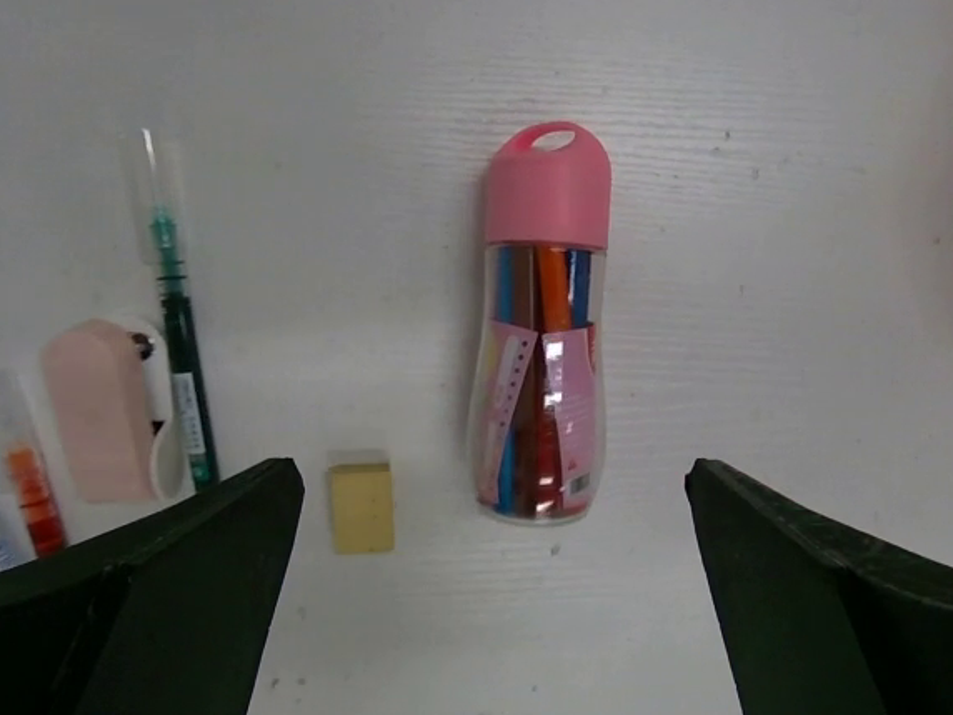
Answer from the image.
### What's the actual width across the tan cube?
0.022 meters

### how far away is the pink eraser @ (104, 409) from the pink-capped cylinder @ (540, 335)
0.139 meters

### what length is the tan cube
0.034 meters

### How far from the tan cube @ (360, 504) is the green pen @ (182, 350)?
0.084 meters

